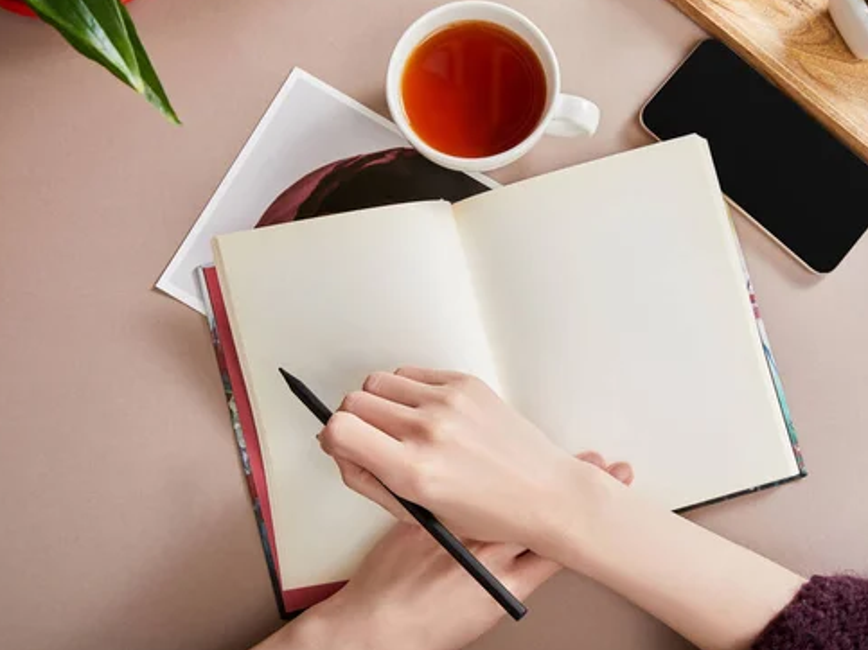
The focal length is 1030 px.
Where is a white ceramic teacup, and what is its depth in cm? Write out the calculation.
Location: (518, 24)
Edge pixels: (396, 45), (597, 126)
Span in pixels = √((597 − 396)² + (126 − 45)²) = 217 px
True span ≈ 11.7 cm
Distance from the camera = focal length × true span ÷ span in pixels = 1030 × 11.7 ÷ 217 = 55.5 cm
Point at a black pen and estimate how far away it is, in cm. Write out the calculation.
Location: (425, 518)
Edge pixels: (281, 368), (522, 618)
Span in pixels = √((522 − 281)² + (618 − 368)²) = 347 px
True span ≈ 17.5 cm
Distance from the camera = focal length × true span ÷ span in pixels = 1030 × 17.5 ÷ 347 = 51.9 cm
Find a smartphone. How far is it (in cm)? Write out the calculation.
Location: (770, 155)
Edge pixels: (676, 69), (859, 236)
Span in pixels = √((859 − 676)² + (236 − 69)²) = 248 px
True span ≈ 14.5 cm
Distance from the camera = focal length × true span ÷ span in pixels = 1030 × 14.5 ÷ 248 = 60.2 cm
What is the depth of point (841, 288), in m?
0.603
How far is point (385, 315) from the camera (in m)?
0.567
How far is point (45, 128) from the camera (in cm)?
57.3
